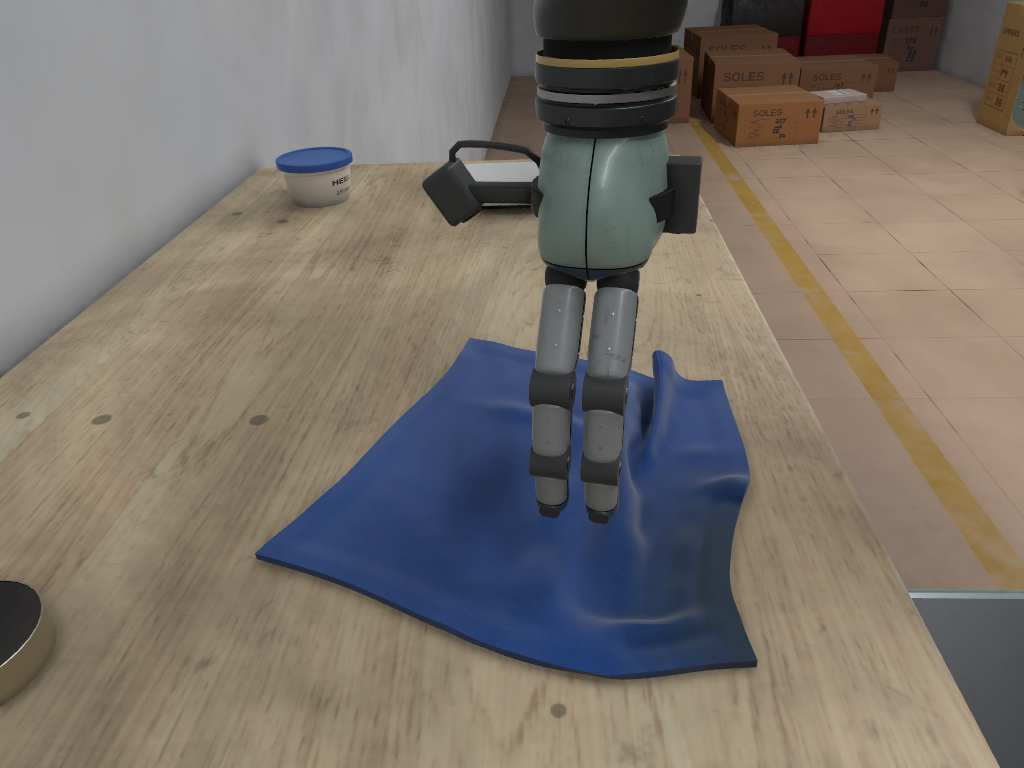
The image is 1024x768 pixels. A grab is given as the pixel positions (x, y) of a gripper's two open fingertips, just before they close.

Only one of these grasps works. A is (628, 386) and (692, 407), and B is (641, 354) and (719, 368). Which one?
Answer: A

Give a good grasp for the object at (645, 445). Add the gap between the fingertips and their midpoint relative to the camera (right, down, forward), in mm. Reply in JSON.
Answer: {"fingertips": [[632, 403], [686, 415]], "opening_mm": 37, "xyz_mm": [97, 17, 497]}

